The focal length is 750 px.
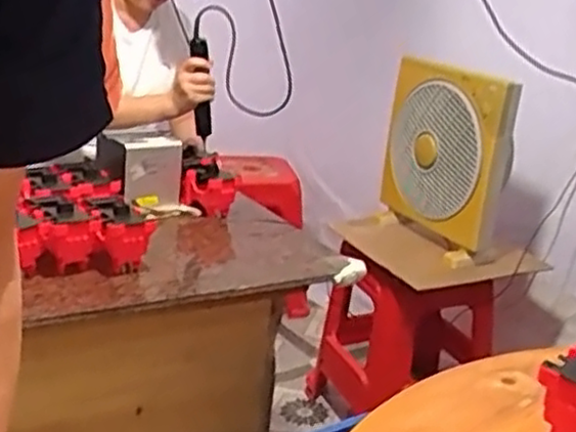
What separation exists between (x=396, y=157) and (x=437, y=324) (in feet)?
1.606

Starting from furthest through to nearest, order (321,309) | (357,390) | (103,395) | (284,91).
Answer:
(321,309) > (357,390) > (284,91) > (103,395)

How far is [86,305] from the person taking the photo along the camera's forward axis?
1.065 meters

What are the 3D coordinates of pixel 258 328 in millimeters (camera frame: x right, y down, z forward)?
(-51, 192, 1288)

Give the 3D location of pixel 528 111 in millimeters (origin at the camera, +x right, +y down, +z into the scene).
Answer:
(655, -286, 2051)

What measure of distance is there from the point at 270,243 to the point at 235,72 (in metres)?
0.352

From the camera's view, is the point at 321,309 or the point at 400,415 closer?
the point at 400,415

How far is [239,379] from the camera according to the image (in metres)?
1.308

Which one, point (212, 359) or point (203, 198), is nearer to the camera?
point (212, 359)

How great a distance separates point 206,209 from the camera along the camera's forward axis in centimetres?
146.3

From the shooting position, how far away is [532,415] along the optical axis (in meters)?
0.755

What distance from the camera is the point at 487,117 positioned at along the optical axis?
160.8cm

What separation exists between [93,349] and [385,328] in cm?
73.7

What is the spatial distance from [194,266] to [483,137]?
0.690 m

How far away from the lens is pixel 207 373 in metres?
1.276

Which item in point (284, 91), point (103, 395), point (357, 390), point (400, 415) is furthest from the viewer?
point (357, 390)

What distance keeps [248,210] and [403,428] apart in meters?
0.834

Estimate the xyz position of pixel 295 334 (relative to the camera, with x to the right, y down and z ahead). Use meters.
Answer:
(0.022, 0.371, 2.366)

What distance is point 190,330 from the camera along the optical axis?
4.076ft

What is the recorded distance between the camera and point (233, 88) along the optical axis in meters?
1.478

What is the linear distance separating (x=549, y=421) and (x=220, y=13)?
105.2 cm

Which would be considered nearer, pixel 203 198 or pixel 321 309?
pixel 203 198

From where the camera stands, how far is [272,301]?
51.96 inches
